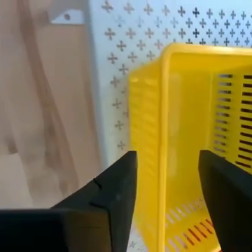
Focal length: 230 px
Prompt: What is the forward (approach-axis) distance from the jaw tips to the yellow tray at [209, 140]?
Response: The yellow tray at [209, 140] is 11.0 centimeters ahead.

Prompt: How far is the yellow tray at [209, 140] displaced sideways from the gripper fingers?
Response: Looks like 4.7 centimeters right.

